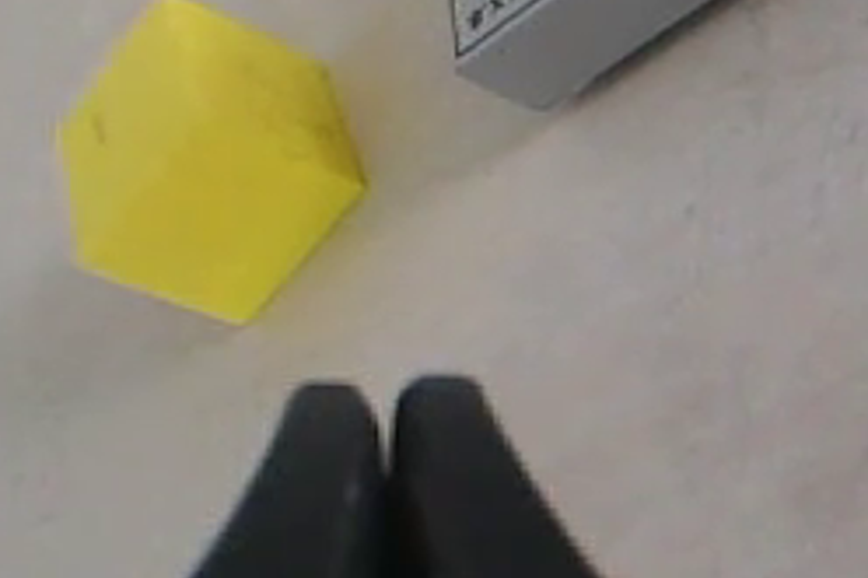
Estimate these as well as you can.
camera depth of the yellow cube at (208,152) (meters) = 0.469
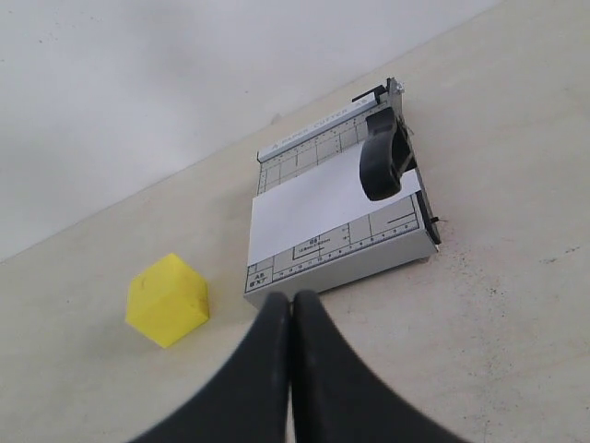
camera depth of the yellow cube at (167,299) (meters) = 0.461
